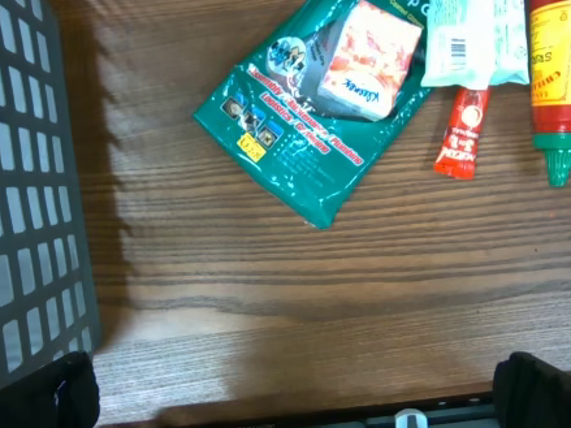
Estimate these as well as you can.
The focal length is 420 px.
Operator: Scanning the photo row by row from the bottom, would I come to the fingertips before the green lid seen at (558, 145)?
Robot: yes
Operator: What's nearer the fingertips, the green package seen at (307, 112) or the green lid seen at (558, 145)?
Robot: green package
